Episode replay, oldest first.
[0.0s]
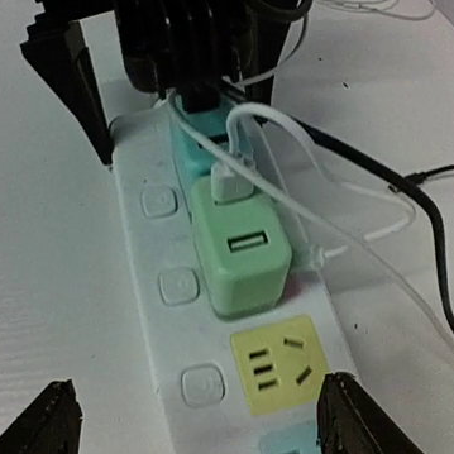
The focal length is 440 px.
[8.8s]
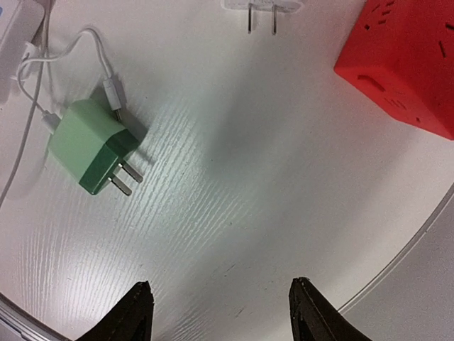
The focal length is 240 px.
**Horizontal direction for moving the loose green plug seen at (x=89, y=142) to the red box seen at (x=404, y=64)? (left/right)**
Right

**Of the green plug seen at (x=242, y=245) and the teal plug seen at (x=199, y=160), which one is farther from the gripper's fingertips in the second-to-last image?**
The teal plug

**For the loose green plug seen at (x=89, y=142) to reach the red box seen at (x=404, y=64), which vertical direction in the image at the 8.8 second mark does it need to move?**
Up

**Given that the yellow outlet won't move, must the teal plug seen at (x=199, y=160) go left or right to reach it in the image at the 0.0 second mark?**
Right

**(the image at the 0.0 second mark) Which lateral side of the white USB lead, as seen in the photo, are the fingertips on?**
Left

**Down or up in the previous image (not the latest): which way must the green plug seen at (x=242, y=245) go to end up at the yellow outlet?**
Down

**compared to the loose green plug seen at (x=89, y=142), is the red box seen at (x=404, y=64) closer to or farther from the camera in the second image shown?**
Closer

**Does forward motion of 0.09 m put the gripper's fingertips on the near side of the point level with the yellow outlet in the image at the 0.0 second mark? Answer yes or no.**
No

